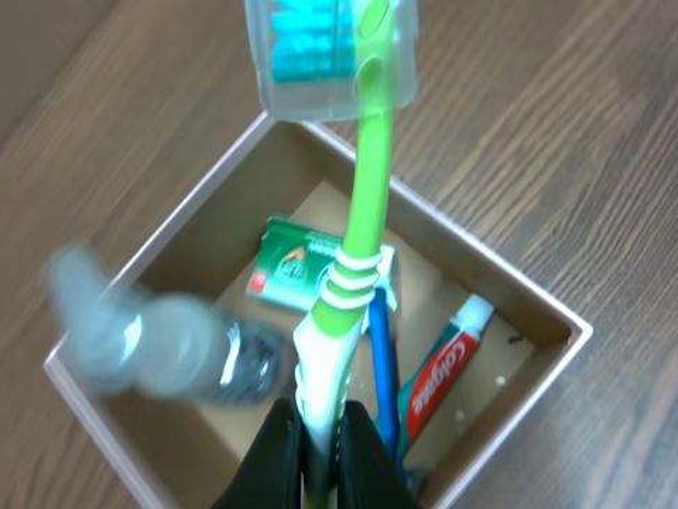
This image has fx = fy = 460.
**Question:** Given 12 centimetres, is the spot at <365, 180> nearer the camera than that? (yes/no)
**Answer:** Yes.

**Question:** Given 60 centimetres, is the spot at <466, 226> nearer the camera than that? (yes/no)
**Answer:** Yes.

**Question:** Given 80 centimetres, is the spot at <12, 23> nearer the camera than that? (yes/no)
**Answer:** Yes.

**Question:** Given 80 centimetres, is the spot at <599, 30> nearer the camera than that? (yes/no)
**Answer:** Yes.

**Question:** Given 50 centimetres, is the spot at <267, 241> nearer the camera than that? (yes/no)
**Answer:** Yes.

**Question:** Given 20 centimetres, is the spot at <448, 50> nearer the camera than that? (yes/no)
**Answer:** No.

